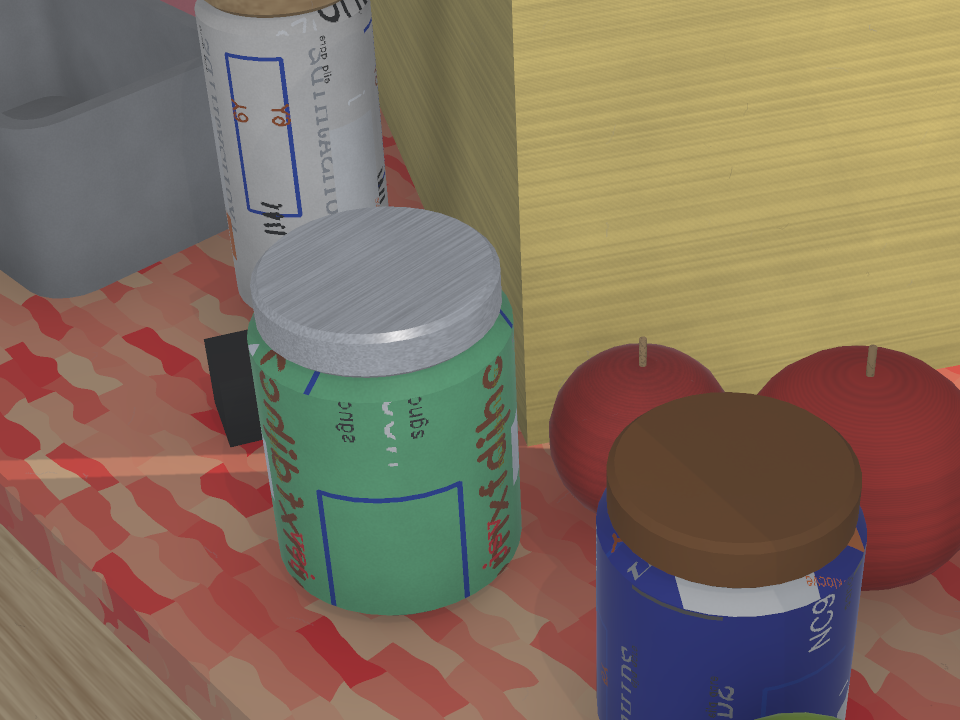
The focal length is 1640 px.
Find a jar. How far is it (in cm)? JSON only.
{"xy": [727, 563], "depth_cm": 40.1}
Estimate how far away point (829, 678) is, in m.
0.433
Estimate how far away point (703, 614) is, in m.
0.409
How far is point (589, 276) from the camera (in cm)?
55.1
